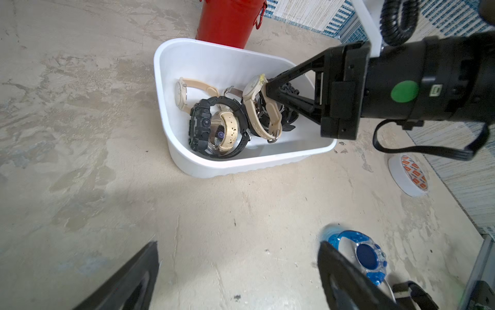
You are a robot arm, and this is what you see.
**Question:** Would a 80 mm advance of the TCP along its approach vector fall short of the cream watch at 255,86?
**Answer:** yes

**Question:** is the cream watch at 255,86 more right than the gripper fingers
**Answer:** yes

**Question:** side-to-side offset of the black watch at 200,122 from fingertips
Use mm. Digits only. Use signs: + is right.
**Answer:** -43

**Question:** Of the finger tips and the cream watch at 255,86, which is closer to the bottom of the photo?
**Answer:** the finger tips

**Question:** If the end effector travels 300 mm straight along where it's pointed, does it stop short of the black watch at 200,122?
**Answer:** no

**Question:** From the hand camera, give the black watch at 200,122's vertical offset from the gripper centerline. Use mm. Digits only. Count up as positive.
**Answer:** 28

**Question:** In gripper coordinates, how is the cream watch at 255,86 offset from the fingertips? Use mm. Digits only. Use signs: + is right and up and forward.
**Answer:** (20, 56, 167)

